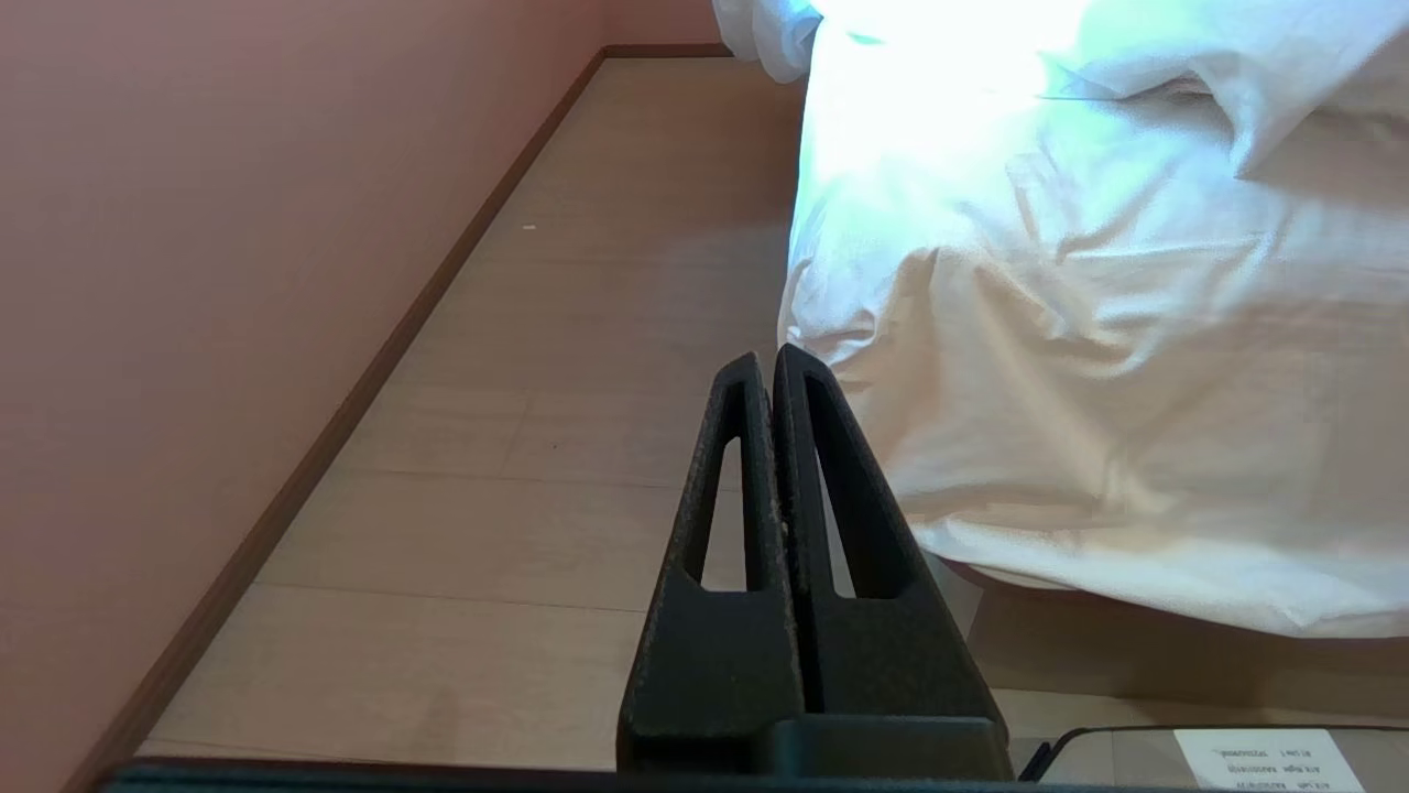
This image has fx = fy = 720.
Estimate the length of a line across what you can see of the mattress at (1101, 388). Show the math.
Actual size: about 33.0 cm
Opposite edges: (1067, 586), (1154, 95)
Size in pixels = sqrt((1154 - 1067)^2 + (586 - 95)^2) = 499 px
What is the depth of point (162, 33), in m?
0.750
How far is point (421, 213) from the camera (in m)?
1.289
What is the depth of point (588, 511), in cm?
96.1
